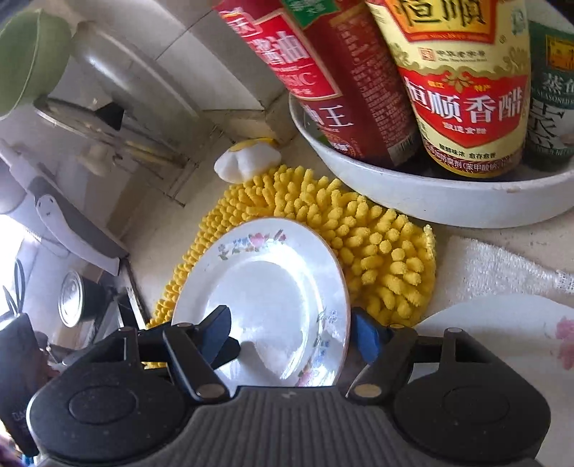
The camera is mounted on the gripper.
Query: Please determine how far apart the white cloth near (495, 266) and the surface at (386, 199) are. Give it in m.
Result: 0.08
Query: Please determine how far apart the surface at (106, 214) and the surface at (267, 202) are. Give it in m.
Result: 0.41
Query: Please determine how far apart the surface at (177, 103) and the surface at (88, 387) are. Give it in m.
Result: 0.30
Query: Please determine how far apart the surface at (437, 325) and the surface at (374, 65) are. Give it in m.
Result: 0.13
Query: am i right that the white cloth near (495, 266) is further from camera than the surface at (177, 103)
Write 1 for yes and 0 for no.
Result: 0
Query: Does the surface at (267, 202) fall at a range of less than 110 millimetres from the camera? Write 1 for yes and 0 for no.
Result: 0
